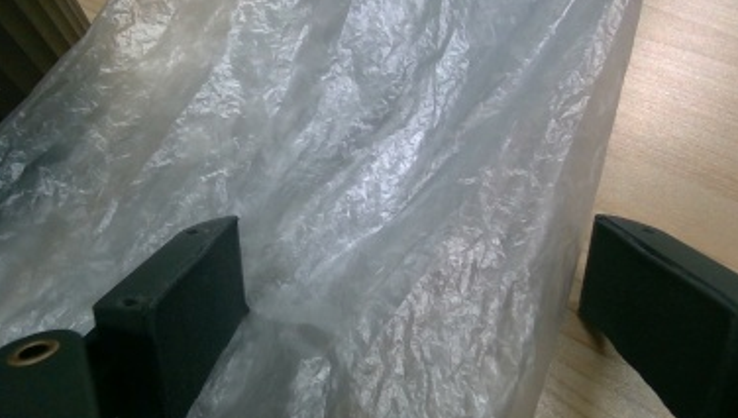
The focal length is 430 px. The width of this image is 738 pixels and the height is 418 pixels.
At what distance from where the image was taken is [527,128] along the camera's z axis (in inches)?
4.91

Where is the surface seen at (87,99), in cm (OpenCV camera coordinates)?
(-8.4, -3.3, 12.8)

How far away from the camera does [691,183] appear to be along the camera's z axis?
0.113 meters

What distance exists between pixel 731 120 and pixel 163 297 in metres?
0.155

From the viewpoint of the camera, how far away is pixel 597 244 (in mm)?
84

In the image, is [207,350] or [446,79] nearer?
[207,350]

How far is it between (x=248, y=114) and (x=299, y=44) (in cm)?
3.4

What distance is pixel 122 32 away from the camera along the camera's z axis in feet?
0.481

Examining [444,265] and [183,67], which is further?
[183,67]

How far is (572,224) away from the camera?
109 mm

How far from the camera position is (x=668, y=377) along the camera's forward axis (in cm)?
6.8

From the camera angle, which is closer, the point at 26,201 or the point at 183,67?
the point at 26,201

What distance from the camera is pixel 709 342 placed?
0.060m

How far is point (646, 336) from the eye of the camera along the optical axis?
0.237 feet

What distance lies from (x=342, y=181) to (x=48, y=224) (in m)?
0.080

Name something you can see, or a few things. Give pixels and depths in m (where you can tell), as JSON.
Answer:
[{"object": "light wooden table", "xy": [709, 104], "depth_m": 0.126}, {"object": "crinkled clear plastic bag", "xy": [356, 173]}]

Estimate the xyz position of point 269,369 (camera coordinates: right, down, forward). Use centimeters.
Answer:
(-2.1, 3.5, 9.2)

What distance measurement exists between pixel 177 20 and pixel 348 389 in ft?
0.456
